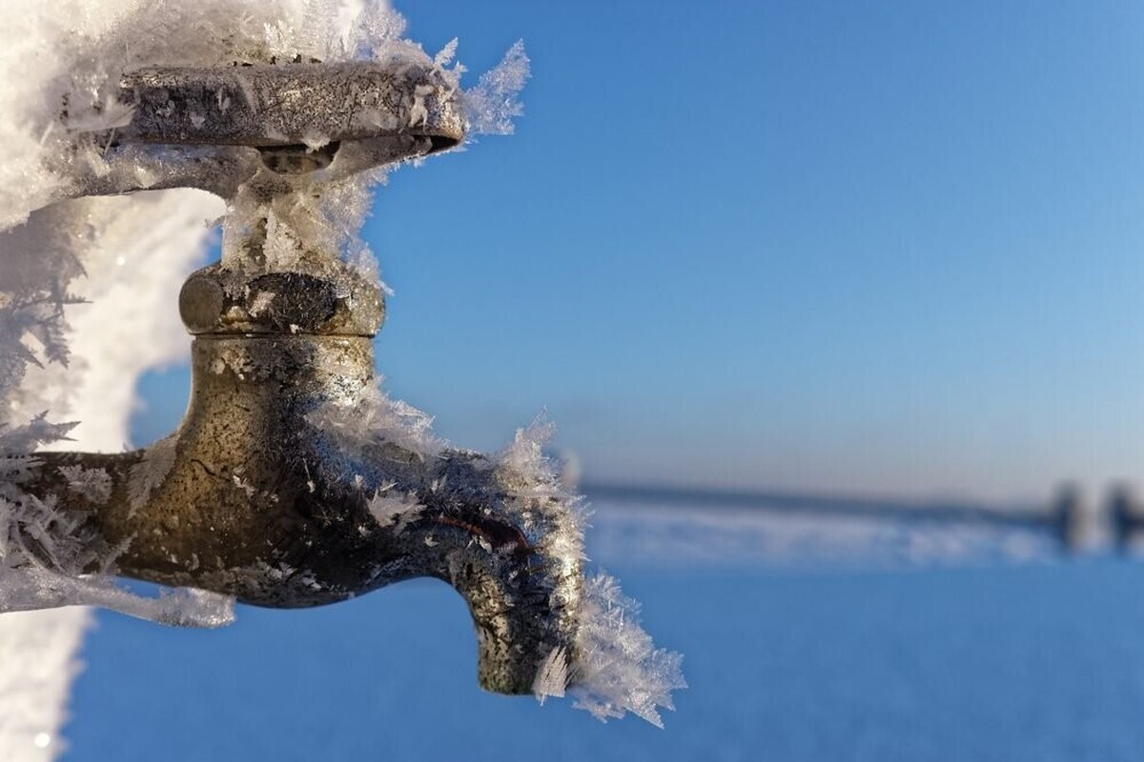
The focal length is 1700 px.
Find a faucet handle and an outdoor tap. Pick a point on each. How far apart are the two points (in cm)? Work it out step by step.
Faucet handle: at (270, 124), depth ~ 24.2 cm
Outdoor tap: at (304, 383), depth ~ 25.9 cm
Gap across the image ~ 3.7 cm
Depth gap = 25.9 - 24.2 = 1.7 cm
Distance = sqrt(gap across the image**2 + depth gap**2) = sqrt(3.7**2 + 1.7**2) = 4.1 cm
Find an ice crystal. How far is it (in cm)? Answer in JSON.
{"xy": [499, 95], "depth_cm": 25.1}
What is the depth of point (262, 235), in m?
0.264
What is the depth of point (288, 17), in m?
0.265
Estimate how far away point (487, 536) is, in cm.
25.3
